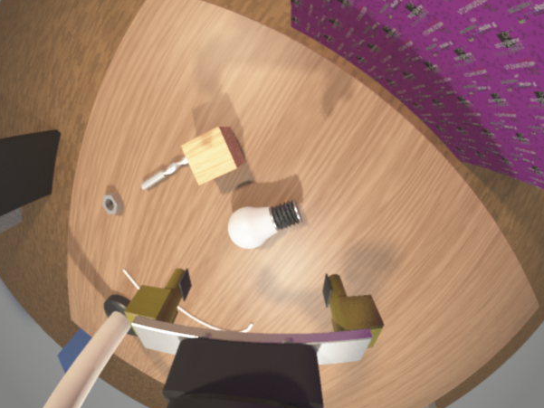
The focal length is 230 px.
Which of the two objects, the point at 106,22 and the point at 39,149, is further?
the point at 39,149

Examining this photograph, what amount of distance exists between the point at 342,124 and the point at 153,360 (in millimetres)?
571

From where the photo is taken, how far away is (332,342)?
82 millimetres

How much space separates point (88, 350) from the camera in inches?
8.59

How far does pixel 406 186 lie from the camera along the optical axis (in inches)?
9.02

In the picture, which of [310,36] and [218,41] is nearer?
[218,41]

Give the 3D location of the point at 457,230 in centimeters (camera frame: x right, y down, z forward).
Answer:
(24.7, 3.6, 23.9)

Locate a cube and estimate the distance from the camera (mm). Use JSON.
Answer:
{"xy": [213, 154], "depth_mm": 196}

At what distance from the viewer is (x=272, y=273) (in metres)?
0.277

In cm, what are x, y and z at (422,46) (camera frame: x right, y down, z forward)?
(40.9, -42.5, 43.3)

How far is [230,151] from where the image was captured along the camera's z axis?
196mm

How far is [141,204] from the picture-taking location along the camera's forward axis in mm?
262

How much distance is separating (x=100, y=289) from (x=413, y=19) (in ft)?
2.922

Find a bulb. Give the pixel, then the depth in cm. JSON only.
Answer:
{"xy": [262, 222], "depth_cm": 21.7}

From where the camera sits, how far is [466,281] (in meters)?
0.264

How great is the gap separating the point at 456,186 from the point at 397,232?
0.323ft

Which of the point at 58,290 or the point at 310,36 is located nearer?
the point at 310,36

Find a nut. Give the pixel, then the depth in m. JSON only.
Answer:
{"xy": [109, 204], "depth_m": 0.260}

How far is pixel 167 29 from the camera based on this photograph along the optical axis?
192 mm

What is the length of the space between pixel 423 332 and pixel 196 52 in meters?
0.525
